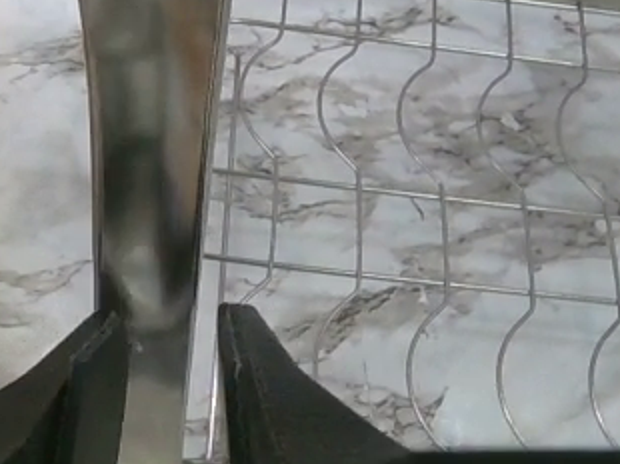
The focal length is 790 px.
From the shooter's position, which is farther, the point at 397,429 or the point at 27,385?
the point at 397,429

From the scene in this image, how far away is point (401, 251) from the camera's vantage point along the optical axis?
1.299ft

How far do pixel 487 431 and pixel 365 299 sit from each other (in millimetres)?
80

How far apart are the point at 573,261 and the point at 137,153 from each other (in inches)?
13.27

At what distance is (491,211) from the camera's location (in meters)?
0.415

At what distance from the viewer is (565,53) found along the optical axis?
46.8 cm

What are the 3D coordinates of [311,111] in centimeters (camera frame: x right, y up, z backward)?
(0.0, 6.4, -41.9)

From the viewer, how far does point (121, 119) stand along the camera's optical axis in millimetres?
111

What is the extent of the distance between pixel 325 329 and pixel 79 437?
0.275 m

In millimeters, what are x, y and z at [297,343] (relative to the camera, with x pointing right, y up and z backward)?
(-7, -51, -367)

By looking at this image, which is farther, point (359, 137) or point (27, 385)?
point (359, 137)

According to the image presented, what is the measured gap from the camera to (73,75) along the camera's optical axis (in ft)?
1.310

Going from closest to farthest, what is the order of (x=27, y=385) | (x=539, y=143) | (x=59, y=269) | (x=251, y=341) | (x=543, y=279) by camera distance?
1. (x=27, y=385)
2. (x=251, y=341)
3. (x=59, y=269)
4. (x=543, y=279)
5. (x=539, y=143)

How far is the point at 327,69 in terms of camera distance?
432 millimetres

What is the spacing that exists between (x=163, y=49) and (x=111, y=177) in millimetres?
27

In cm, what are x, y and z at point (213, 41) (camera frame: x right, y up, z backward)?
(-1.3, 2.5, -10.1)

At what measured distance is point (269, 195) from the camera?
394 mm

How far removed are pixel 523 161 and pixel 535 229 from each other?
0.039 metres

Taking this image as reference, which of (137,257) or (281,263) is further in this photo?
(281,263)

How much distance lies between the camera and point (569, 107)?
453 mm

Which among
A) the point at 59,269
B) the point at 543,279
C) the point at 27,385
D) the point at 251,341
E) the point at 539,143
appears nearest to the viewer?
the point at 27,385

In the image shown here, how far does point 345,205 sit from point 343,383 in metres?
0.090

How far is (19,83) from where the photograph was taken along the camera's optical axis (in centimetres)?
39.1
